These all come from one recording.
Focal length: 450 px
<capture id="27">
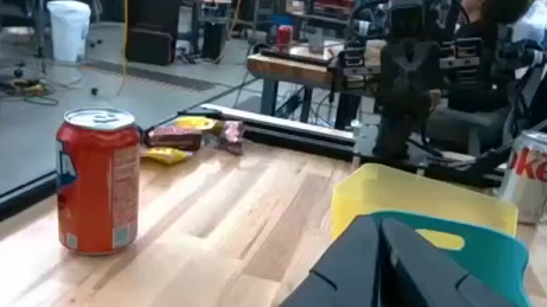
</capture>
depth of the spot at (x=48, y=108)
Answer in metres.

Around 3.84 m

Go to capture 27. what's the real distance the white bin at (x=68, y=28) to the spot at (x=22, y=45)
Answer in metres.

Around 0.65 m

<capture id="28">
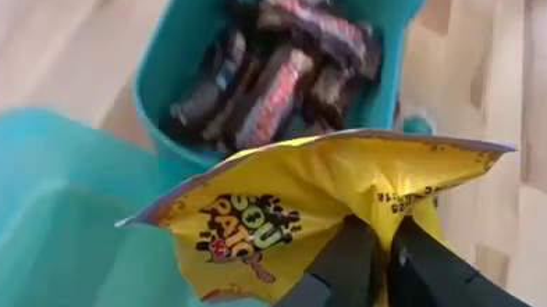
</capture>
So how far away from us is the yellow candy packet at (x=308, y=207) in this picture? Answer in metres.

Around 0.11 m

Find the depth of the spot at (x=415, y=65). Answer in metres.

Around 0.38 m

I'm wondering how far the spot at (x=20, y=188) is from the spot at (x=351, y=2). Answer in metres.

Around 0.25 m

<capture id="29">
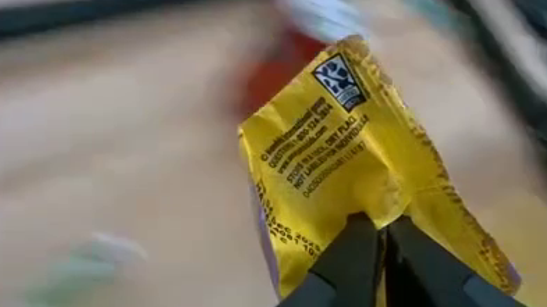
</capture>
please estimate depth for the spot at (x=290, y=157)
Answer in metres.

Around 0.11 m

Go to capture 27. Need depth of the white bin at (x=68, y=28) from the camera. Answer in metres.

Around 5.06 m

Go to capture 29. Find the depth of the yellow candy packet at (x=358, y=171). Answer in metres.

Around 0.11 m

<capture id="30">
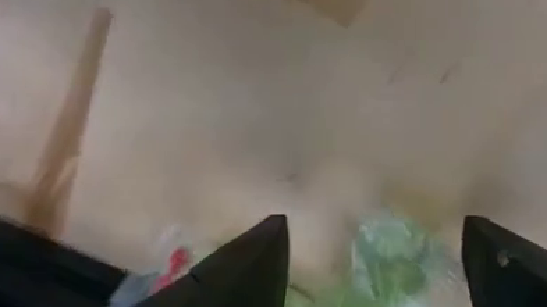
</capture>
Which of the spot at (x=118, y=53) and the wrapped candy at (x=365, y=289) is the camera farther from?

The wrapped candy at (x=365, y=289)

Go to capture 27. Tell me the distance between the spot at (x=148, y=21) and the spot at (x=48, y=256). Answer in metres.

Around 5.48 m

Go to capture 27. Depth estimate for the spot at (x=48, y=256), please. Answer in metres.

Around 0.43 m

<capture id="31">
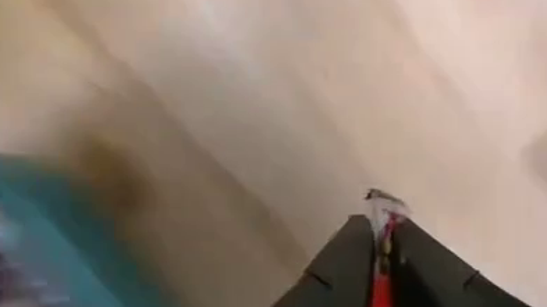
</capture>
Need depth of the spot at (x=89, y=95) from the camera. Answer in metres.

Around 0.16 m

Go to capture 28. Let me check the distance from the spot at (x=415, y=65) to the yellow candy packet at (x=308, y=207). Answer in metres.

Around 0.31 m

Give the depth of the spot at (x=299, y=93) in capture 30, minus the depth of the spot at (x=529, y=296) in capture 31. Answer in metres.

-0.05 m

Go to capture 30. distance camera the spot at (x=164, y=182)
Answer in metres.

Around 0.13 m

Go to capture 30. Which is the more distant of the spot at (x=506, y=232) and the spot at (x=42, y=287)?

The spot at (x=42, y=287)

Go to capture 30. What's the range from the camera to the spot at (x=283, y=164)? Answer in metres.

Around 0.11 m

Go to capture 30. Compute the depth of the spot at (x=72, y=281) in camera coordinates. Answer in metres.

Around 0.15 m

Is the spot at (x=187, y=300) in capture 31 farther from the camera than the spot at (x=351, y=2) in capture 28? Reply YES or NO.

NO

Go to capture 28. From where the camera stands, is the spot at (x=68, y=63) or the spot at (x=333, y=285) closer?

The spot at (x=333, y=285)

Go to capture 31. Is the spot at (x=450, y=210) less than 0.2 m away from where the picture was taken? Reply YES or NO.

YES

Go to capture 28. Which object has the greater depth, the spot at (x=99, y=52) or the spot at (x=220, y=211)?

The spot at (x=99, y=52)

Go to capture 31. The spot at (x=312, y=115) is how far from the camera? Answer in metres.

Around 0.15 m

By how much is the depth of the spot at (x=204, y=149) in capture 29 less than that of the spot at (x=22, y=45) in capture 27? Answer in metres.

4.96 m

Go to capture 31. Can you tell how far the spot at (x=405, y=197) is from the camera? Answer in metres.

Around 0.15 m

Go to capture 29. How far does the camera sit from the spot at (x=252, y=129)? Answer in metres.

Around 0.12 m

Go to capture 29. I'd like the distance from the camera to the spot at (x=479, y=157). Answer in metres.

Around 0.53 m

